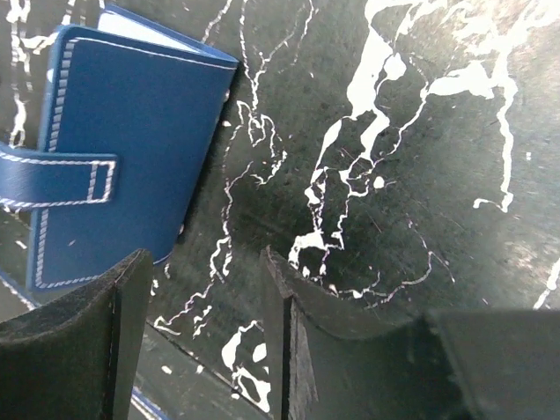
<question>The navy card holder seen at [105, 181] — depth?</question>
<answer>0.144 meters</answer>
<question>Which side of the fingers is the navy card holder seen at [105, 181] on, and how far over?</question>
<answer>0.036 meters to the left</answer>
